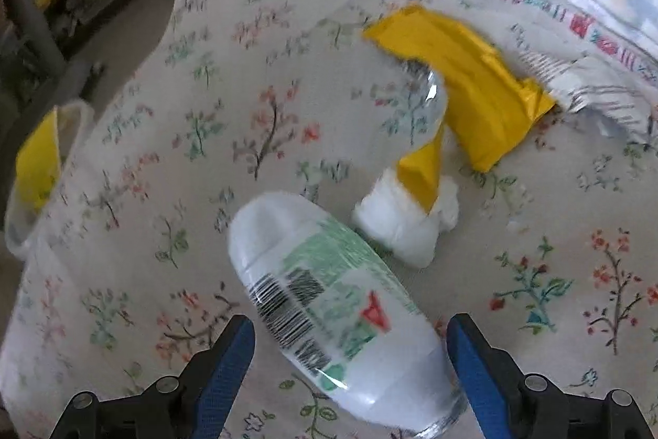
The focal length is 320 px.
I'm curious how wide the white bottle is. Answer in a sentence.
The breadth of the white bottle is about 4.8 centimeters.
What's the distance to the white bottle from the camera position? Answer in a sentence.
From the lens, the white bottle is about 10.3 centimeters away.
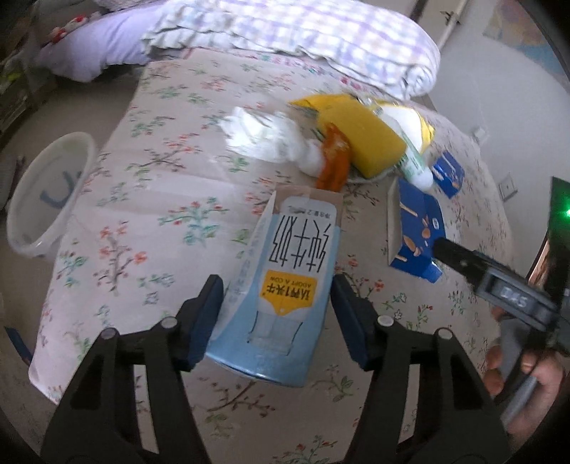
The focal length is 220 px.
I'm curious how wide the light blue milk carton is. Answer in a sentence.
The breadth of the light blue milk carton is about 4.7 centimeters.
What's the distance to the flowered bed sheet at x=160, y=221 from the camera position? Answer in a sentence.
From the lens, the flowered bed sheet is about 16.2 centimeters away.
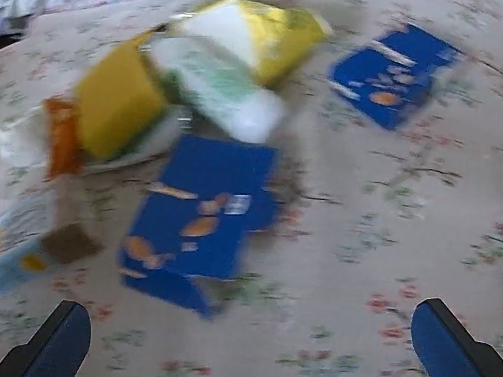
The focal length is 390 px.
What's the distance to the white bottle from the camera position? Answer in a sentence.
From the lens, the white bottle is about 24.1 centimeters away.
